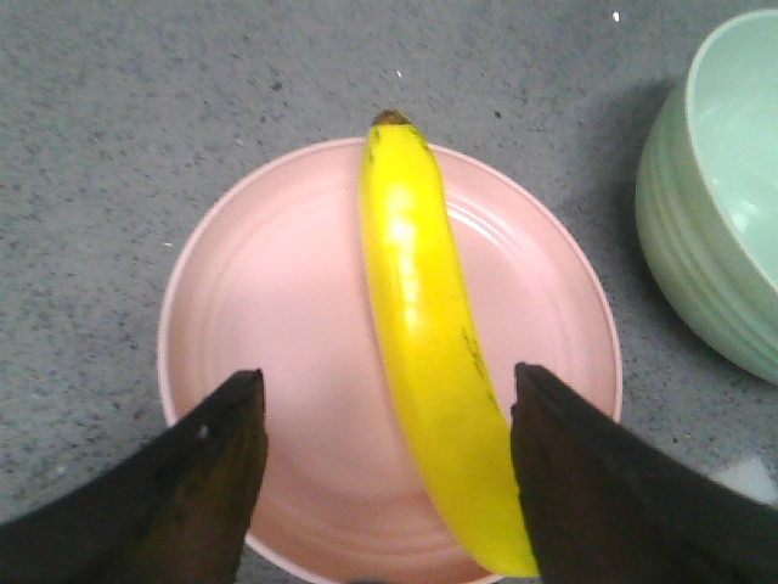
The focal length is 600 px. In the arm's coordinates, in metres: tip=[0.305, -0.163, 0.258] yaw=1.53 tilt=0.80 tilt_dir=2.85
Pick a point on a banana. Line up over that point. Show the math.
Banana: at (424, 353)
Where the gripper would land: (289, 482)
Offset right in the image ≈ 0.037 m
Offset up in the image ≈ 0.043 m
Image right, in the arm's axes = (cos(yaw), sin(yaw)) = (cos(1.53), sin(1.53)) = (0.041, 0.999)
Image up, in the arm's axes = (-sin(yaw), cos(yaw)) = (-0.999, 0.041)
Move = offset right × image right + offset up × image up = 0.037 × (0.041, 0.999) + 0.043 × (-0.999, 0.041) = (-0.041, 0.039) m
Goal = tip + move = (0.305, -0.163) + (-0.041, 0.039) = (0.264, -0.124) m
Distance to move = √((-0.041)² + 0.039²) = 0.057 m
Lined up before the move (within 0.02 m)? 0.057 ≥ 0.02, so no
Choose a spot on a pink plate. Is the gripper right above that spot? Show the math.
Pink plate: at (254, 329)
Where the gripper would land: (289, 482)
Offset right in the image ≈ -0.021 m
Offset up in the image ≈ 0.061 m
Image right, in the arm's axes = (cos(yaw), sin(yaw)) = (cos(1.53), sin(1.53)) = (0.041, 0.999)
Image up, in the arm's axes = (-sin(yaw), cos(yaw)) = (-0.999, 0.041)
Move = offset right × image right + offset up × image up = -0.021 × (0.041, 0.999) + 0.061 × (-0.999, 0.041) = (-0.062, -0.018) m
Goal = tip + move = (0.305, -0.163) + (-0.062, -0.018) = (0.243, -0.181) m
Distance to move = √((-0.062)² + (-0.018)²) = 0.065 m
Lined up (within 0.02 m)? 0.065 ≥ 0.02, so no
